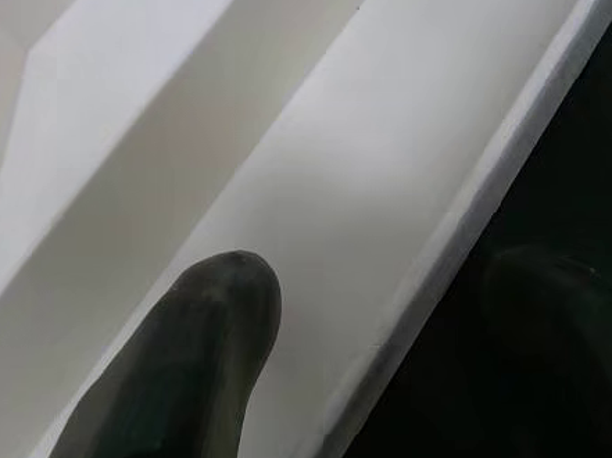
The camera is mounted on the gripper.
How far does the point at (411, 145) lie from the point of view of this shot?
[A] 0.141 m
[B] 0.249 m
[C] 0.440 m
[A]

the depth at the point at (224, 349)?
[A] 0.016 m
[B] 0.068 m
[C] 0.139 m
[D] 0.033 m
[B]

For this image, determine the depth of the point at (387, 339).
[A] 0.023 m
[B] 0.044 m
[C] 0.169 m
[D] 0.087 m
[D]

How far is the point at (387, 339) away from the point at (224, 349)?
[A] 0.029 m
[B] 0.056 m
[A]

Estimate the true distance between the point at (508, 286) and the point at (411, 145).
[A] 0.116 m
[B] 0.063 m
[B]

Report the depth value at the point at (508, 250).
[A] 0.058 m
[B] 0.091 m
[C] 0.023 m
[D] 0.037 m
[B]

Would you say the point at (508, 286) lies more than 0.2 m from where the camera is?
[A] Yes
[B] No
[B]

What's the camera depth reading for the point at (561, 258)?
[A] 0.084 m
[B] 0.045 m
[C] 0.156 m
[A]

